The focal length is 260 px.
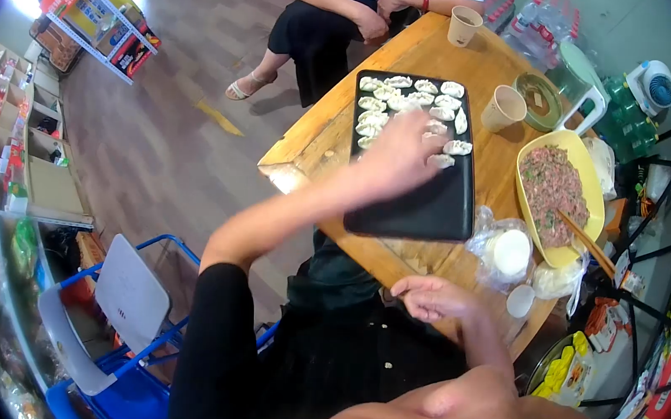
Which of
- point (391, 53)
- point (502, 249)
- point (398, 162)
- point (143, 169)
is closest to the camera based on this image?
point (398, 162)

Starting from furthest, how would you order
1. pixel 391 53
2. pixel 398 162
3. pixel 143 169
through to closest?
pixel 143 169
pixel 391 53
pixel 398 162

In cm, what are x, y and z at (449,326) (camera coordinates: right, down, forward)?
(20.7, 21.6, 40.4)

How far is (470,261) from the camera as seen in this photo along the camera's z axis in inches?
16.38

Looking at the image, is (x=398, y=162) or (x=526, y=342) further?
(x=526, y=342)

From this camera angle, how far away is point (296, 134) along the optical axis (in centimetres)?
46.3

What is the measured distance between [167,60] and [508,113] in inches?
74.60

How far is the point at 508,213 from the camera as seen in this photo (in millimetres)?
418

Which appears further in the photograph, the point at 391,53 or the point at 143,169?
the point at 143,169

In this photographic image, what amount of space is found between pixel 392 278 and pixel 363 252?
0.218 feet

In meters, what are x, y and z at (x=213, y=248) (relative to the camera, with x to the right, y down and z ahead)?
(-0.168, 0.055, 0.323)

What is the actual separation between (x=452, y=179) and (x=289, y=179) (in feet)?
0.958

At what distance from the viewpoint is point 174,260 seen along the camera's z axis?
3.597 feet

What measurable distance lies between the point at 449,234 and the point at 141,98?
180.7 cm

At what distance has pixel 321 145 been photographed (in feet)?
1.496

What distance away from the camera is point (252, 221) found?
327 millimetres

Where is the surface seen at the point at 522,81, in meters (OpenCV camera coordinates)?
(0.418, -0.288, 0.410)

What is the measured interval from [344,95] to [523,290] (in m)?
0.522

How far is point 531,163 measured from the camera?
35.4cm

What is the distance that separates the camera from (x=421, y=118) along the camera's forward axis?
30.5 centimetres

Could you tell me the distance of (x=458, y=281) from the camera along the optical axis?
41.4 cm

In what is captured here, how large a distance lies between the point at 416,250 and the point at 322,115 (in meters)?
0.302
